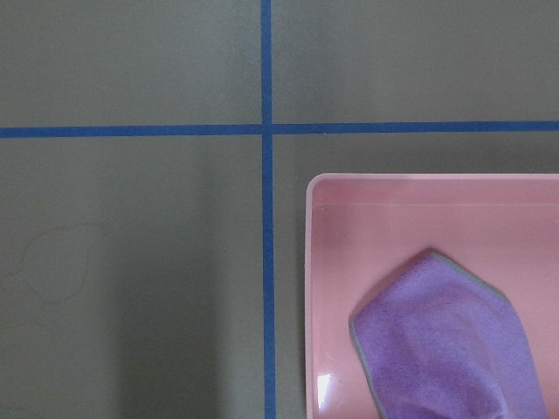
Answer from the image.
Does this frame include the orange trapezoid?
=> no
Along the viewing direction, how far away is the surface at (334,35), in cm? Tell me briefly.
=> Depth: 40.5 cm.
Looking at this photo, what's the depth of the purple cloth at (445,340), in cm? Tell me briefly.
=> About 35.3 cm from the camera.
What distance separates the surface at (488,317) from the camera, in cm? Answer in a sentence.
=> The depth is 36.6 cm.
